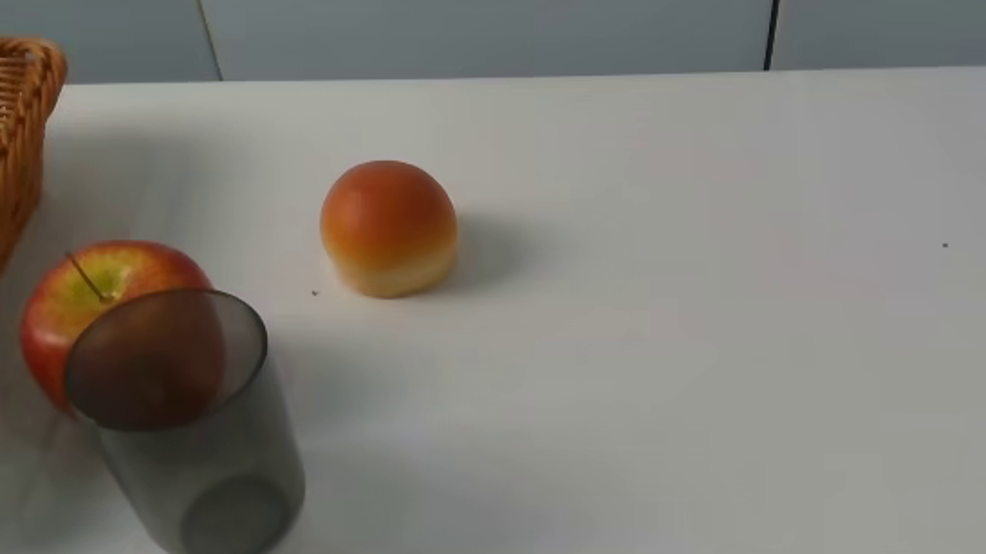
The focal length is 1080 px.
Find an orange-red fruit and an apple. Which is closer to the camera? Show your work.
Orange-red fruit: pixel (387, 226), depth ≈ 51.0 cm
Apple: pixel (100, 280), depth ≈ 44.9 cm
Comparison: 44.9 < 51.0
Closer: apple
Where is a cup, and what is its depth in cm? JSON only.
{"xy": [201, 428], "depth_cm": 36.1}
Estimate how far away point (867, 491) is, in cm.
44.8
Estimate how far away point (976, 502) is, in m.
0.44
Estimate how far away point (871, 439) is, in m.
0.47
